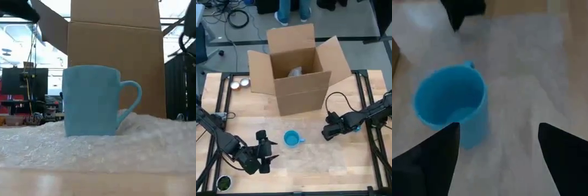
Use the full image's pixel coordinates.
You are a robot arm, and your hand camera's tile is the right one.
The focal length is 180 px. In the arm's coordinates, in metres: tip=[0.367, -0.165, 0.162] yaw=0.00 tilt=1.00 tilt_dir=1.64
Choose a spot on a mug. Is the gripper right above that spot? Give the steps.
Mug: at (452, 103)
Where the gripper would land: (502, 184)
Gap right in the picture ≈ -0.072 m
Gap up in the picture ≈ 0.112 m
Picture right, in the arm's axes = (cos(yaw), sin(yaw)) = (cos(0.00), sin(0.00)) = (1.000, 0.000)
Picture up, in the arm's axes = (-sin(yaw), cos(yaw)) = (0.000, 1.000)
Move = gap right * picture right + gap up * picture up = -0.072 * (1.000, 0.000) + 0.112 * (0.000, 1.000) = (-0.072, 0.112) m
Target = tip + move = (0.367, -0.165) + (-0.072, 0.112) = (0.295, -0.053) m
Length of the move = sqrt((-0.072)^2 + 0.112^2) = 0.133 m
Lined up (within 0.02 m)? 0.133 >= 0.02, so no
